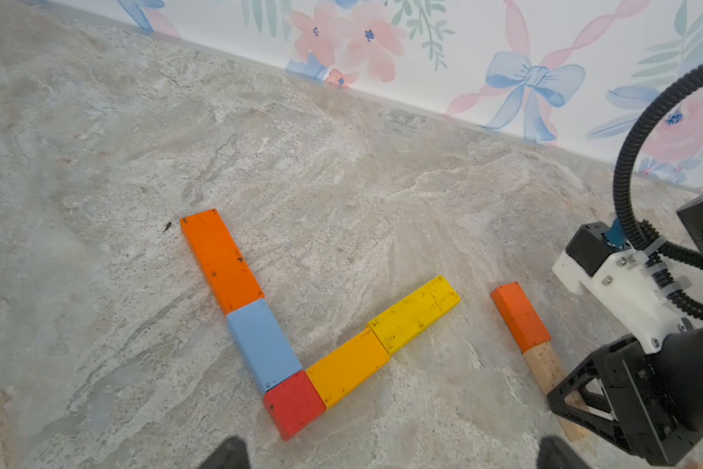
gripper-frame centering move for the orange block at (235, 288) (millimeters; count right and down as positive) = -120, 80
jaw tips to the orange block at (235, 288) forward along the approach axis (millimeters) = 180
